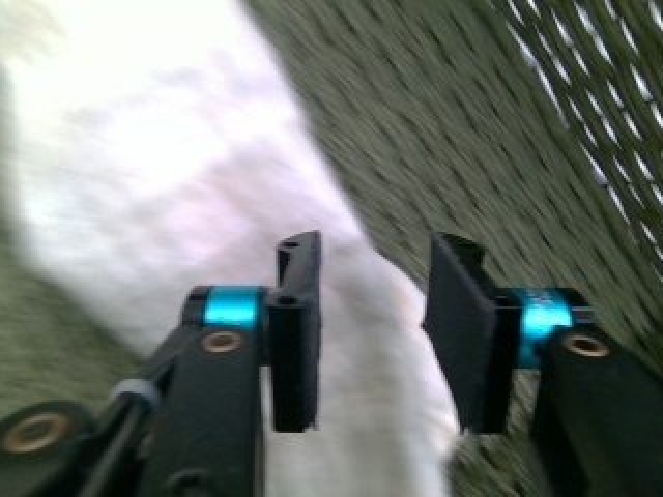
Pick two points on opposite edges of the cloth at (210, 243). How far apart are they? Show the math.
Actual span ≈ 9.2 cm
Endpoints: (91, 316), (330, 170)
Span in pixels = √((330 − 91)² + (316 − 170)²) = 280 px
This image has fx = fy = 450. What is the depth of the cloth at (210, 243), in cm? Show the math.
Depth = focal length × actual span ÷ span in pixels = 450 × 9.2 ÷ 280 = 14.8 cm
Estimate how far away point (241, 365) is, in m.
0.064
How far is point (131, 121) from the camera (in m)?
0.146
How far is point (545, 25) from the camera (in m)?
0.146
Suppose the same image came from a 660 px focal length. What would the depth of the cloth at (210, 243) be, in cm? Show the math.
Depth = focal length × actual span ÷ span in pixels = 660 × 9.2 ÷ 280 = 21.7 cm
